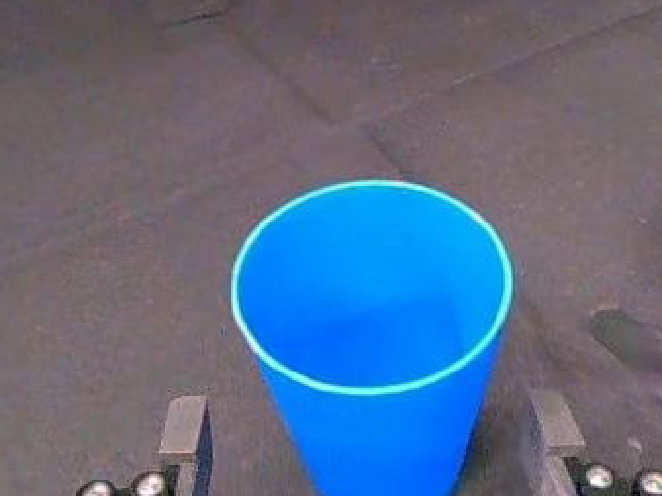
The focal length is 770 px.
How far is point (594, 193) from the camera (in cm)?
30.7
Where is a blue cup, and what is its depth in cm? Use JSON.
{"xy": [373, 289], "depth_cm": 21.9}
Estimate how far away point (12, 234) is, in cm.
31.8
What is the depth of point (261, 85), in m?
0.386
